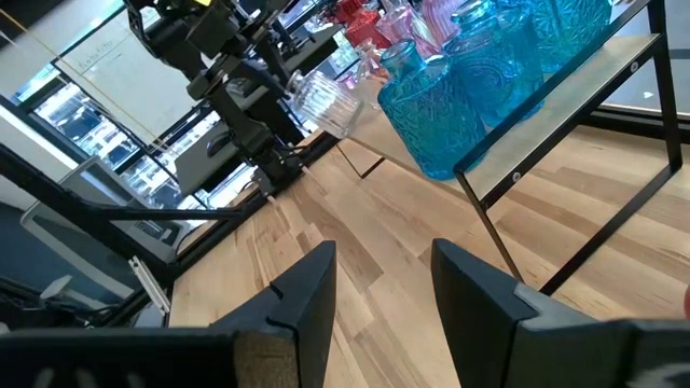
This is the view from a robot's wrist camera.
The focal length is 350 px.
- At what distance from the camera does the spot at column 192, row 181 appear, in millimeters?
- 1155 mm from the camera.
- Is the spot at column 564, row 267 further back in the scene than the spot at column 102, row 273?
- No.
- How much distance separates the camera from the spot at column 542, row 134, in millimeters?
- Roughly 264 mm.
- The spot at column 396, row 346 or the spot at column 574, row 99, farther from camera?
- The spot at column 396, row 346 is further.
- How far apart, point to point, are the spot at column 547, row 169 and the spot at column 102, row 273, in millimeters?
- Close to 1891 mm.
